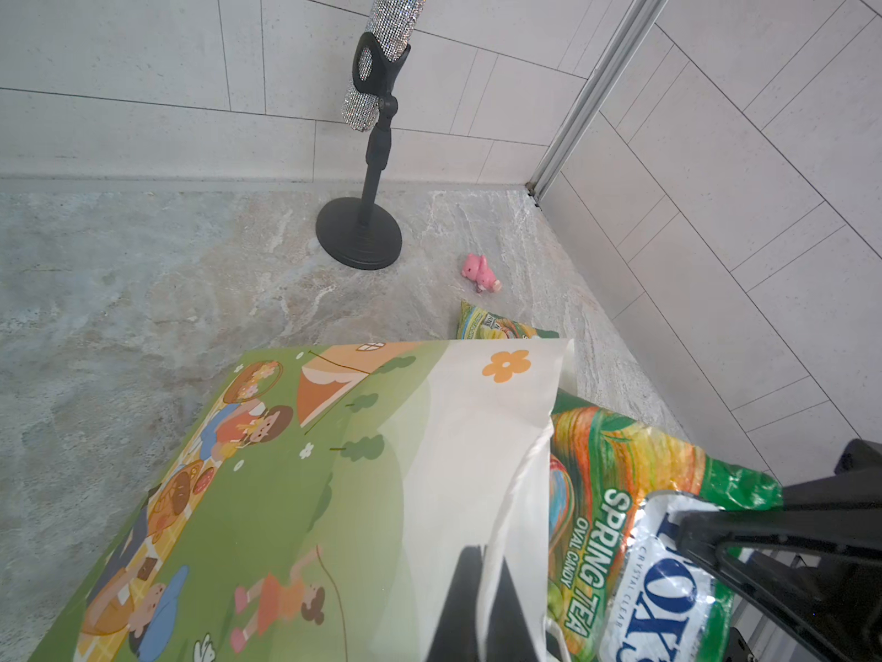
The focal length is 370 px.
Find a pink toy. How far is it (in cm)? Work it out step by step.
Position in the image: (476, 272)
Edges: (466, 258), (498, 291)
Span in pixels = √((498 − 466)² + (291 − 258)²) = 46 px
Actual span ≈ 6.7 cm
Distance = focal length × actual span / span in pixels = 370 × 6.7 / 46 = 53.9 cm
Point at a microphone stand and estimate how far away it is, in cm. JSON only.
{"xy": [358, 230], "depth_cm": 50.4}
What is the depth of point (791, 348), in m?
0.520
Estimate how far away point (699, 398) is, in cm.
63.1
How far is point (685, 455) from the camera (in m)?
0.164
